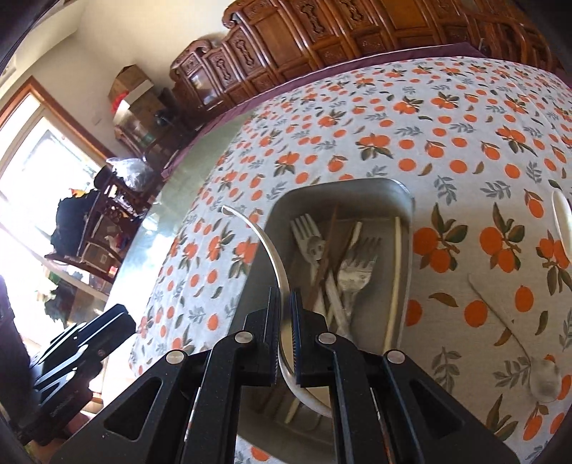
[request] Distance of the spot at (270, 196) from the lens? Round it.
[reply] 0.31 m
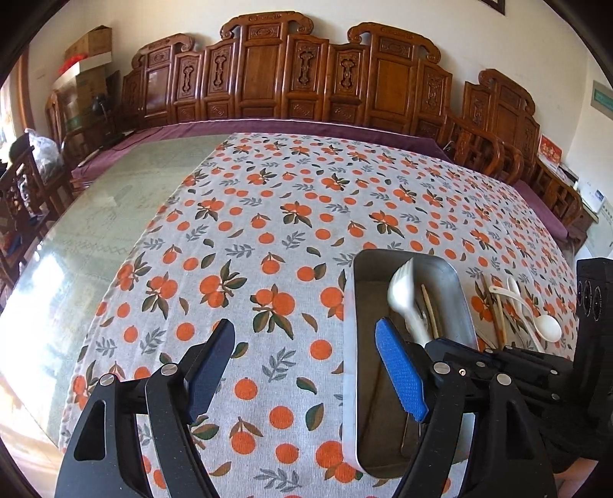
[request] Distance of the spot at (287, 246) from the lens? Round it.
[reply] 0.30 m
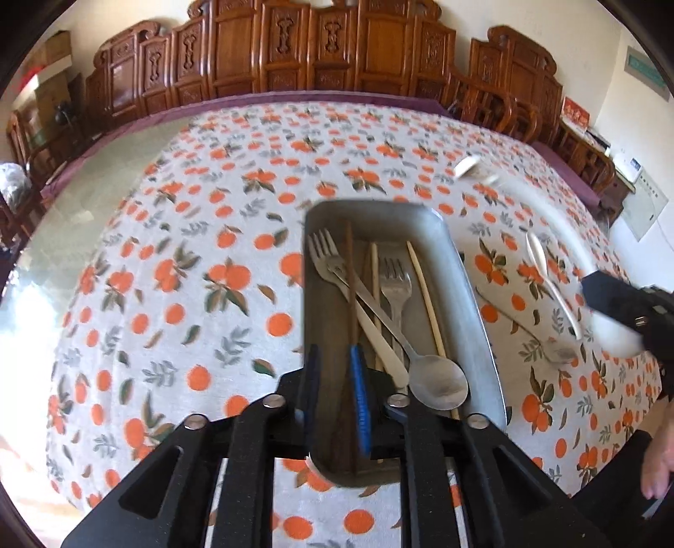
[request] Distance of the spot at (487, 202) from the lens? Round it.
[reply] 0.33 m
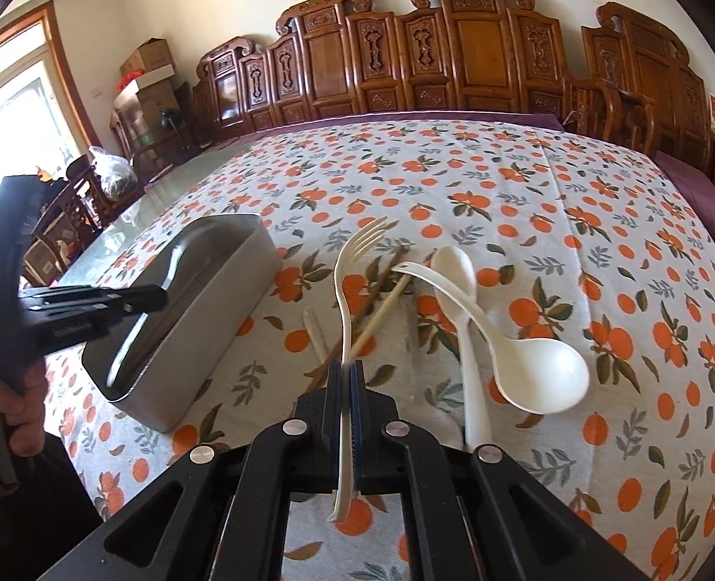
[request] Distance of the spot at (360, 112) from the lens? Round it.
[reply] 1.19 m
